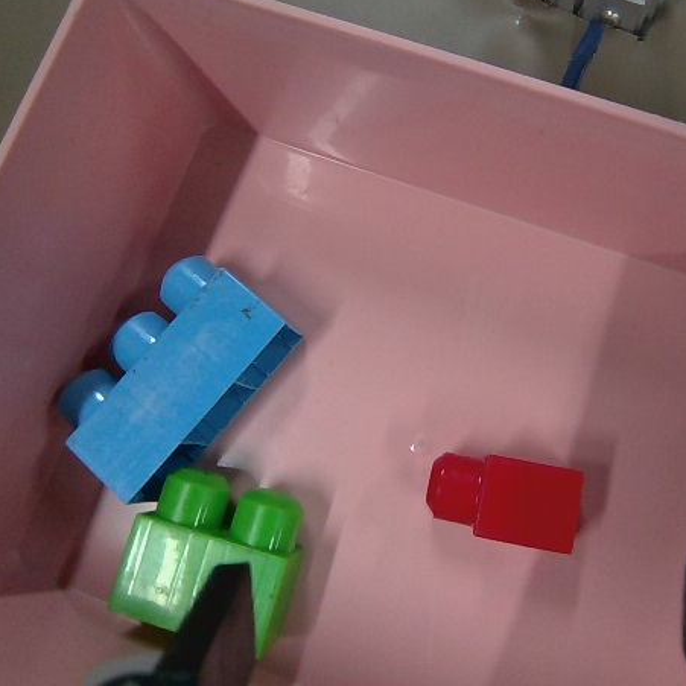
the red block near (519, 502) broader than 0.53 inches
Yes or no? Yes
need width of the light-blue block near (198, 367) 2.4 inches
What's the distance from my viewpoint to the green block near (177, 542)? 10.8 inches
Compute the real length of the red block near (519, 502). 2.3 inches
